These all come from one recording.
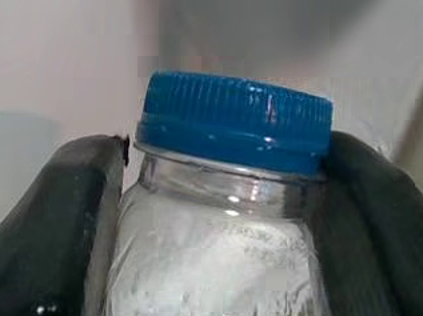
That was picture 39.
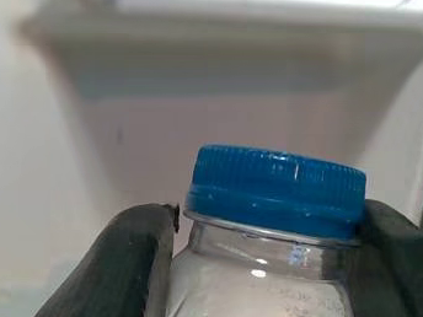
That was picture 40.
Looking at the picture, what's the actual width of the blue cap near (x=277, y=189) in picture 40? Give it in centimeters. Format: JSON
{"answer_cm": 1.3}
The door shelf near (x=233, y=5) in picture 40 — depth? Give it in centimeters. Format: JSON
{"answer_cm": 19.5}
